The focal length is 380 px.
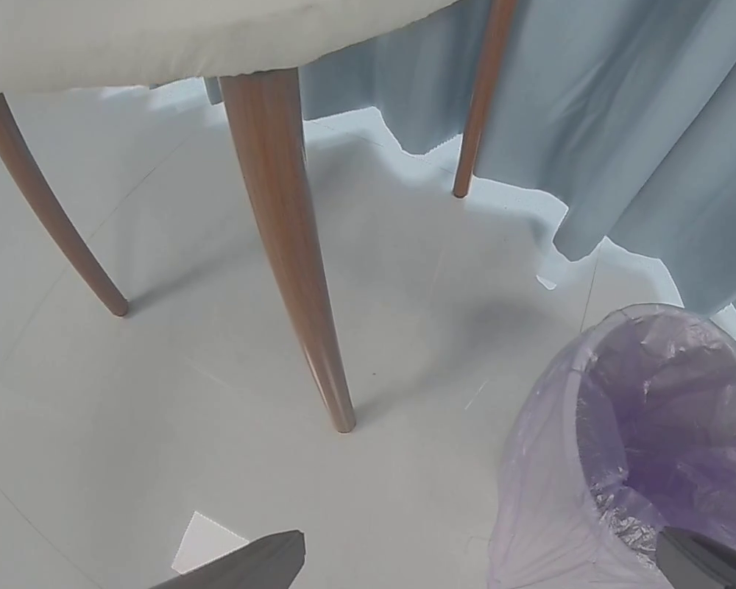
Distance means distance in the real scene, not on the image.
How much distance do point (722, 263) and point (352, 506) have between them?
618 mm

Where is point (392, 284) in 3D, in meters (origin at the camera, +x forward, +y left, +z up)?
(0.548, -0.034, 0.015)

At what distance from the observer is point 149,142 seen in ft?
2.366

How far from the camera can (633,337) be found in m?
0.256

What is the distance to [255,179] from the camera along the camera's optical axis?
0.170 metres

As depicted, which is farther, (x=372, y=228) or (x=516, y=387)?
(x=372, y=228)

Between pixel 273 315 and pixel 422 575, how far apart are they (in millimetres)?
375

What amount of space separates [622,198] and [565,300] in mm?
184

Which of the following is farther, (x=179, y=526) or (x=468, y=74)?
(x=468, y=74)

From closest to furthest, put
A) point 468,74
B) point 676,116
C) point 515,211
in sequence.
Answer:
1. point 676,116
2. point 468,74
3. point 515,211

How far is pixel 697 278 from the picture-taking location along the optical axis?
46.1 cm

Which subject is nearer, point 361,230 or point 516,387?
point 516,387

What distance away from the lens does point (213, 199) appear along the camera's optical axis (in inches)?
24.99

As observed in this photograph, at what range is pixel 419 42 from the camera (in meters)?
0.493

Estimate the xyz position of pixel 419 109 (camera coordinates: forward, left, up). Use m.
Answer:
(0.574, -0.069, 0.290)

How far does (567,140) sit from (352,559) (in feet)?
2.064

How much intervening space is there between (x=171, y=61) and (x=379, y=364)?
42.7 cm

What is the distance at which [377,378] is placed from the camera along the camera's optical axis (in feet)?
1.569

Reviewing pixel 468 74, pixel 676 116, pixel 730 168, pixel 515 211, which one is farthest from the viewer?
pixel 515 211

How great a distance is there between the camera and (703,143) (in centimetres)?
34.4

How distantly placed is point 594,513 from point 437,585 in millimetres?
264

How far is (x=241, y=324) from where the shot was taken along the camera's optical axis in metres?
0.520

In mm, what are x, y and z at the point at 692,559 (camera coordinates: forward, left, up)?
(51, -69, -58)
